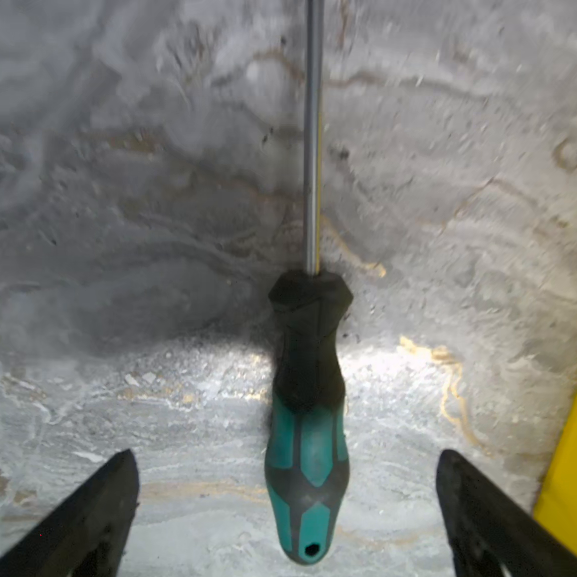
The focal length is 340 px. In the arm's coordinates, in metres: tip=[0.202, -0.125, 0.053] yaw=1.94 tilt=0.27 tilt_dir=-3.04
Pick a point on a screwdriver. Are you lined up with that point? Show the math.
Screwdriver: at (308, 415)
Going straight down, the gripper lands at: (285, 435)
Offset right in the picture: about 0.008 m
Offset up in the picture: about 0.008 m
Picture right, in the arm's axes = (cos(yaw), sin(yaw)) = (cos(1.94), sin(1.94)) = (-0.361, 0.933)
Picture up, in the arm's axes = (-sin(yaw), cos(yaw)) = (-0.933, -0.361)
Move = offset right * picture right + offset up * picture up = 0.008 * (-0.361, 0.933) + 0.008 * (-0.933, -0.361) = (-0.010, 0.005) m
New position = tip + move = (0.202, -0.125) + (-0.010, 0.005) = (0.192, -0.120) m
Length of the move = sqrt((-0.010)^2 + 0.005^2) = 0.011 m
Lined up (within 0.02 m)? 0.011 < 0.02, so yes
